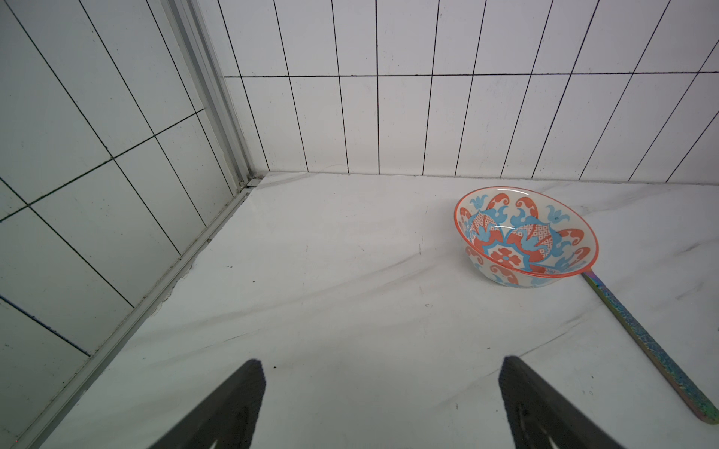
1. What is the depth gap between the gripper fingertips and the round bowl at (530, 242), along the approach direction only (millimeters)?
Still 172 millimeters.
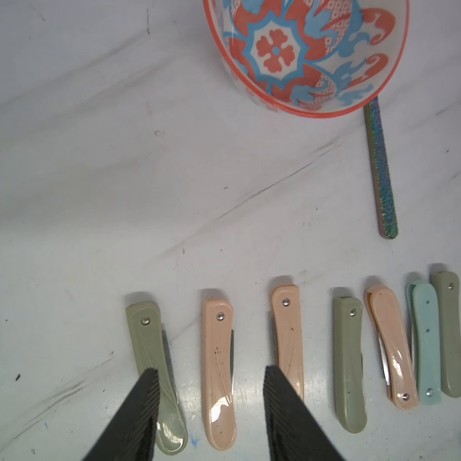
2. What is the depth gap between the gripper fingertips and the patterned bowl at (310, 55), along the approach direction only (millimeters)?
Still 157 millimeters.
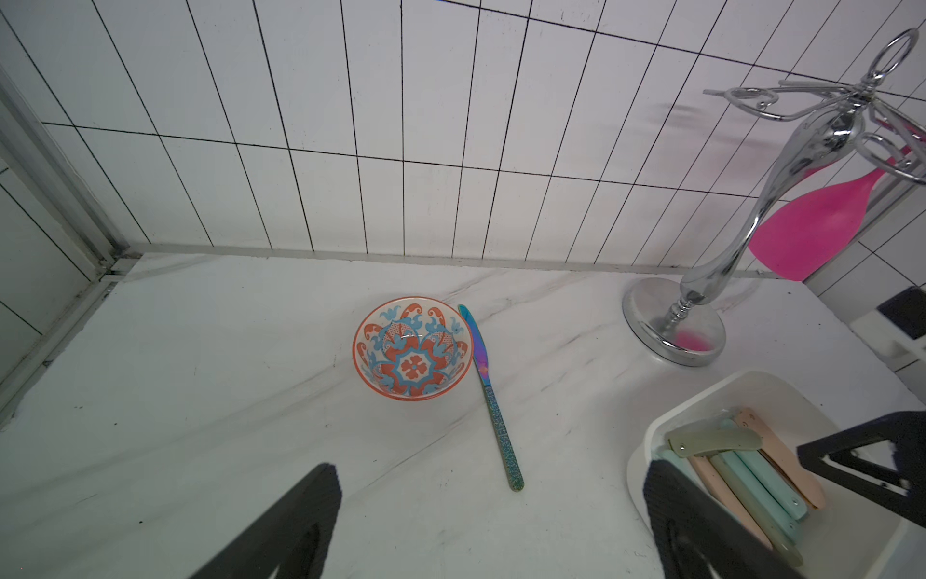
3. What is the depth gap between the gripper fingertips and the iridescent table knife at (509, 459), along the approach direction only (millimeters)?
Still 155 millimeters.
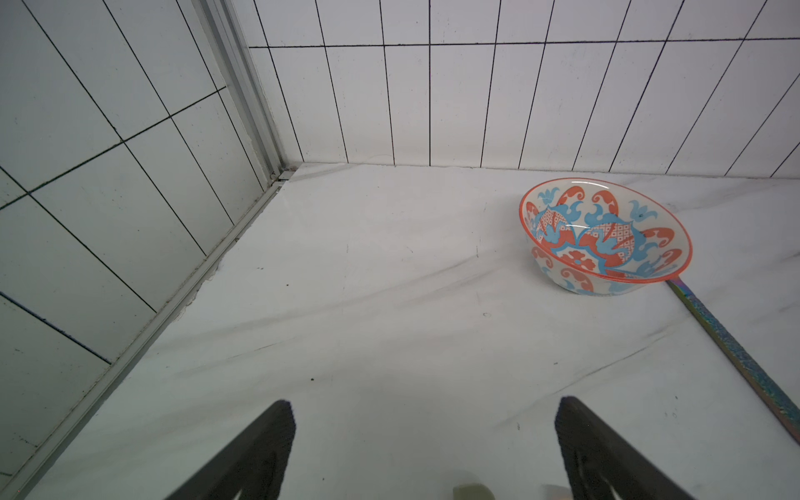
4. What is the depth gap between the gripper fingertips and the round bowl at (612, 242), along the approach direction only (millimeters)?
Still 170 millimeters.
